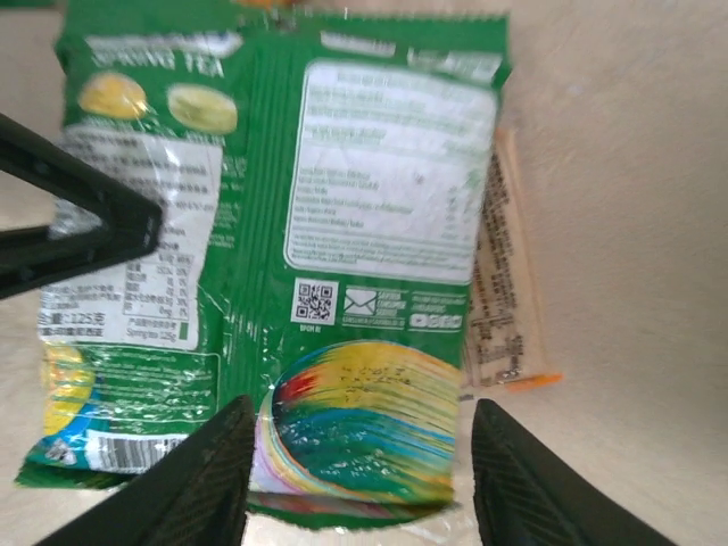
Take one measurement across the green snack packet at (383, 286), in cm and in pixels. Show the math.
Physical size ≈ 6.5 cm
Edges: (241, 270), (467, 296)
Apparent size = √((467 − 241)² + (296 − 270)²) = 227 px
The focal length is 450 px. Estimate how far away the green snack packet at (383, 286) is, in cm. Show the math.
Depth = focal length × physical size ÷ apparent size = 450 × 6.5 ÷ 227 = 12.9 cm
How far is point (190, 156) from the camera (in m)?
0.13
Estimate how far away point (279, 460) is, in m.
0.12
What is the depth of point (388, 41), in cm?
13.4
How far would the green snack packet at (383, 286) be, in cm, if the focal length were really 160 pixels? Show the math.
Depth = focal length × physical size ÷ apparent size = 160 × 6.5 ÷ 227 = 4.6 cm
